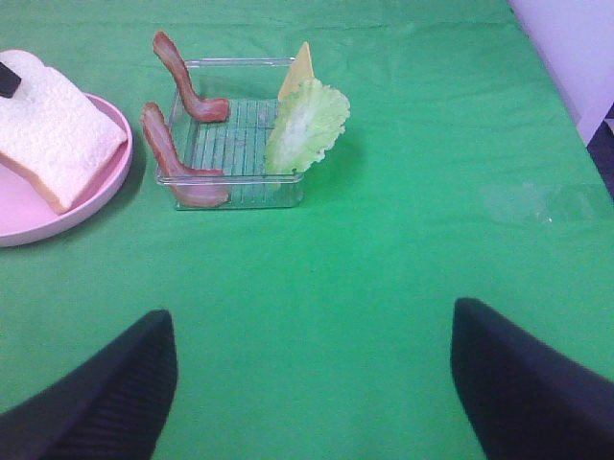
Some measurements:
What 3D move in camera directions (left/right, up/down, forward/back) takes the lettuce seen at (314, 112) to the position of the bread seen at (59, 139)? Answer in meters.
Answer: left: 0.245, down: 0.024 and forward: 0.012
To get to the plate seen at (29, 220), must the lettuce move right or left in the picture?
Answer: left
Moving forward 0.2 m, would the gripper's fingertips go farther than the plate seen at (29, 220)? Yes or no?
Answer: no
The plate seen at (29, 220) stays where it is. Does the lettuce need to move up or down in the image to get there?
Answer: down
